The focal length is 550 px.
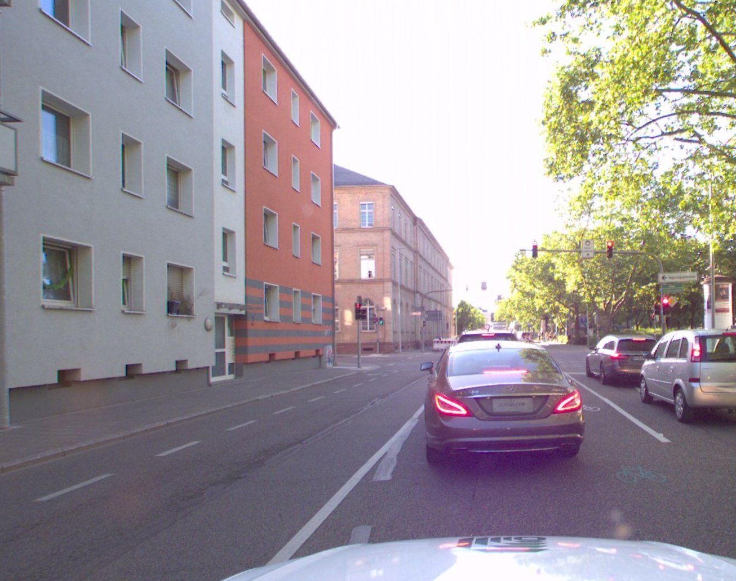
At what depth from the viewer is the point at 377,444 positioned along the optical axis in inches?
310

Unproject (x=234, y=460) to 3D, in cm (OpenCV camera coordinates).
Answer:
(-163, 218, 750)

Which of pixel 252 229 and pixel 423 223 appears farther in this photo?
pixel 423 223

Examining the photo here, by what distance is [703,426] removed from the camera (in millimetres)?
7665

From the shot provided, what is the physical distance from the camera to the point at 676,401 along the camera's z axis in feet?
27.8

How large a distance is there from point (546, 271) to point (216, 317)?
51823 millimetres

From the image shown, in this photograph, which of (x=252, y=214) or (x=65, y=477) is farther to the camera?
(x=252, y=214)

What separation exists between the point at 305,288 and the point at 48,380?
13.7m

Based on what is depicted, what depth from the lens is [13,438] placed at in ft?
32.3

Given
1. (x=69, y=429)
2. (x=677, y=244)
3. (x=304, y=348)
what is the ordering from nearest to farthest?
1. (x=69, y=429)
2. (x=304, y=348)
3. (x=677, y=244)

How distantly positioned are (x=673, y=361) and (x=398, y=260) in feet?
123

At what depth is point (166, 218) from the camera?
619 inches

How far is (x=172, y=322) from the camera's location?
15665 mm

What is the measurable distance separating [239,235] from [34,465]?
39.8 ft

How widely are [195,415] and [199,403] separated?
183cm

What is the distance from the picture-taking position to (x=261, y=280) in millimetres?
20961

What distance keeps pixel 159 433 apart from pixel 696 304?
55.4 metres

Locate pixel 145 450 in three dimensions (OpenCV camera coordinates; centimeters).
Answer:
(-306, 230, 866)

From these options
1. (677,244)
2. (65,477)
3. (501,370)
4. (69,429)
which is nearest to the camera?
(501,370)

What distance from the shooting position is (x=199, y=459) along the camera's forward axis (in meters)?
7.77

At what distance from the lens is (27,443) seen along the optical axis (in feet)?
30.7

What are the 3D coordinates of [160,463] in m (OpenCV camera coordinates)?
(-2.52, 2.19, 7.62)

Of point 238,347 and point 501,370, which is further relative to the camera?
point 238,347
